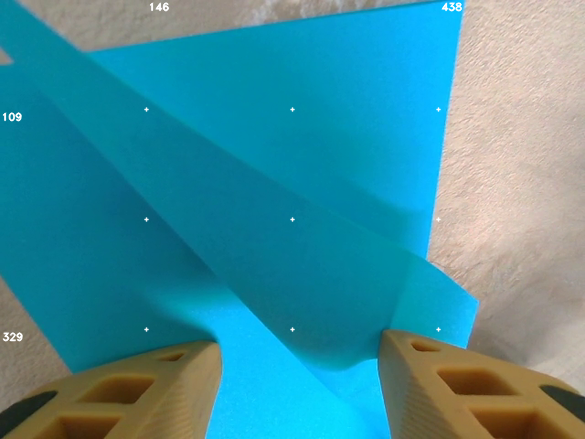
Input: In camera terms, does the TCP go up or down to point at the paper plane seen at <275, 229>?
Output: Up.
